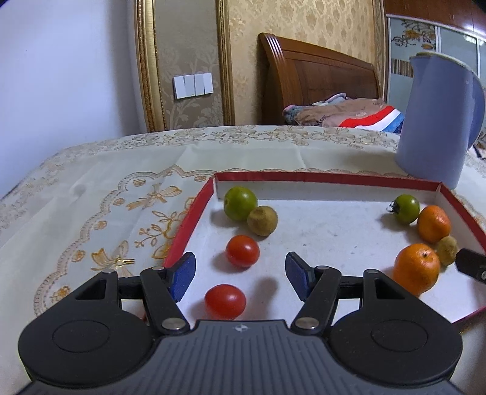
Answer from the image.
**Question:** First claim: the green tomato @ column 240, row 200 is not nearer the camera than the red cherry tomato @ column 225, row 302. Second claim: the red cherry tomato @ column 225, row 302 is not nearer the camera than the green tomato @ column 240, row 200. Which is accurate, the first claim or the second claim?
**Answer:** The first claim.

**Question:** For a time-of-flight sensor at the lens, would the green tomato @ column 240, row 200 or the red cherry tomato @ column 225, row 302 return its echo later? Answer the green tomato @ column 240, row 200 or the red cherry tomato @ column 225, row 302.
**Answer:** The green tomato.

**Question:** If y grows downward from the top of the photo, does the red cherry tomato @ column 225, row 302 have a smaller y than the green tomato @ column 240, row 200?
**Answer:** No.

